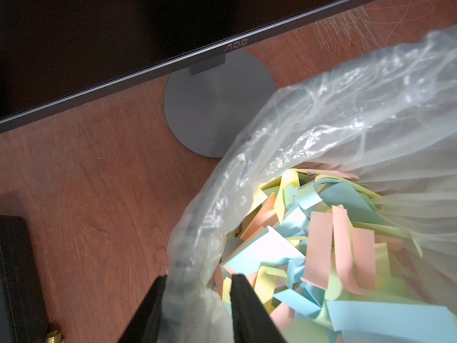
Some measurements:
**Question:** Shift the hand to face the blue note at (424,324): how much over and up or down (m)? Leave out the unit. Use signs: + is right and up.
**Answer:** (0.156, -0.076)

**Question:** Is the yellow note at (268,275) on the gripper's line, within 0.04 m? True or false?
**Answer:** False

**Question:** Would the gripper still be short of the yellow note at (268,275) after advancing 0.03 m in the direction it points? True or false?
**Answer:** True

**Question:** Determine the left-right offset of the pink note at (318,259) from the fingertips. Measure in m. Leave out the unit. Count right as positive.
**Answer:** 0.094

**Question:** Estimate depth: the blue note at (424,324). Measure in m. Leave out the unit.
**Answer:** 0.147

**Question:** Still short of the pink note at (318,259) after the jaws advance 0.03 m straight ahead? True or false?
**Answer:** True

